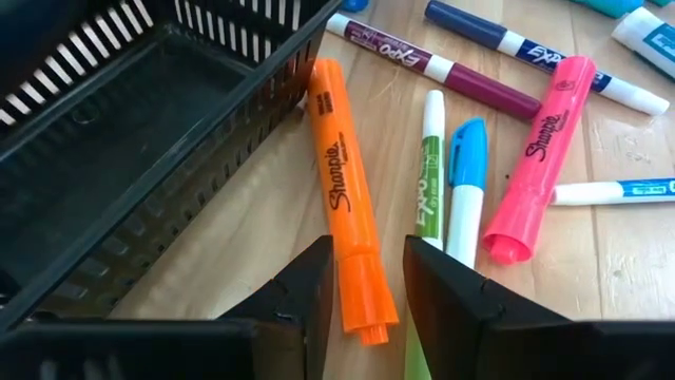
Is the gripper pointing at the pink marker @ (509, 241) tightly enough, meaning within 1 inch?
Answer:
Nope
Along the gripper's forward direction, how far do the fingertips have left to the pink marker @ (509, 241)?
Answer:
2.0 centimeters
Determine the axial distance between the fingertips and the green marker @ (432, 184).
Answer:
3.7 centimeters
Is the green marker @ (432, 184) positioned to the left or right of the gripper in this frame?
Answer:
Right
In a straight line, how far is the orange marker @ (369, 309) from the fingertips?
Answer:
1.9 centimeters
